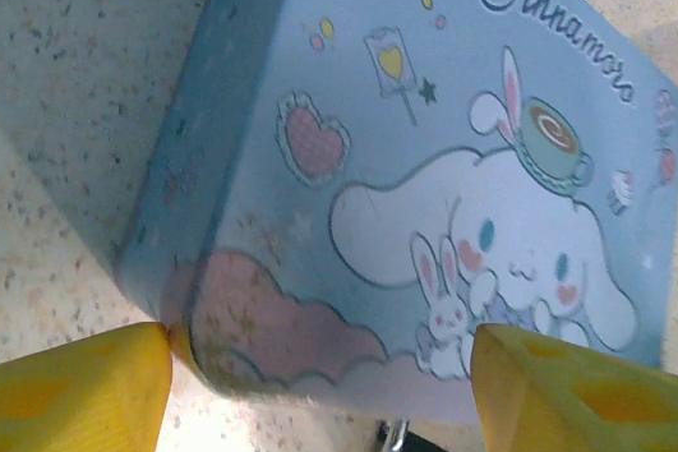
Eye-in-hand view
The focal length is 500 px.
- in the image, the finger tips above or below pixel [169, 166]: below
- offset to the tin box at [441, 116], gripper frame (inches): right 1.2, up 1.1, forward 1.9
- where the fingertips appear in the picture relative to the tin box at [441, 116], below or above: below
